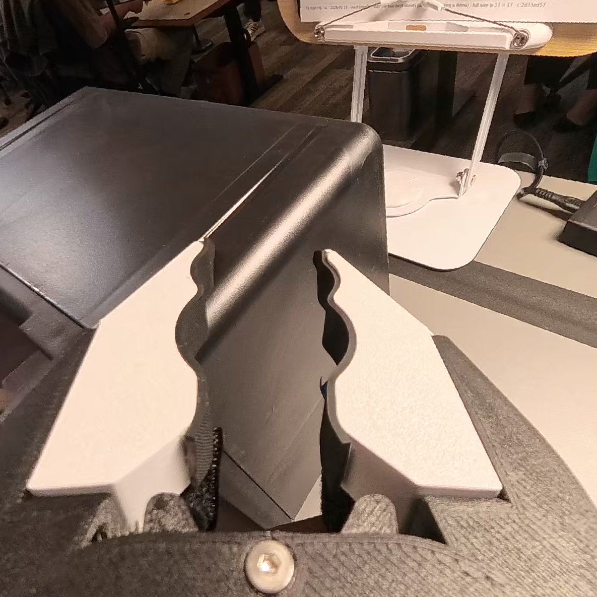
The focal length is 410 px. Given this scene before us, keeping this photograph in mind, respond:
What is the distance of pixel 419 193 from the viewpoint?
46.0cm

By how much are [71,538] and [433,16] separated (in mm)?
435

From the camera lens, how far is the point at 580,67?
177.3 cm

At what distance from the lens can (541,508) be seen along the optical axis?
65mm

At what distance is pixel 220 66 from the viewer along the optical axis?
8.867 feet

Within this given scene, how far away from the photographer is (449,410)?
0.260ft

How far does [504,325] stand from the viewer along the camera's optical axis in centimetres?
35.0

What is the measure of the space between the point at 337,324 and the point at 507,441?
0.044 metres

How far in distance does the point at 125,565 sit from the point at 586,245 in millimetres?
433

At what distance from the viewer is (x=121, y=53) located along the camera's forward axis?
206.3cm

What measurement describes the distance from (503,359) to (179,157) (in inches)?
11.15

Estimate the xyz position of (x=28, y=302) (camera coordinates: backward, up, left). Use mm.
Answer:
(-155, -1, 108)

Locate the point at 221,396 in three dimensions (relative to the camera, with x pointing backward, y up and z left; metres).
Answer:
(-0.155, -0.037, 0.030)

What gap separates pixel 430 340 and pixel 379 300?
0.018 meters

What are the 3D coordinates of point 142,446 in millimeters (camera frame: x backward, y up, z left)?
(-67, -25, 26)

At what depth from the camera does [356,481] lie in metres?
0.074

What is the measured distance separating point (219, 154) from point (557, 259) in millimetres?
329

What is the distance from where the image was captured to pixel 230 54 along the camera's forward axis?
105.36 inches
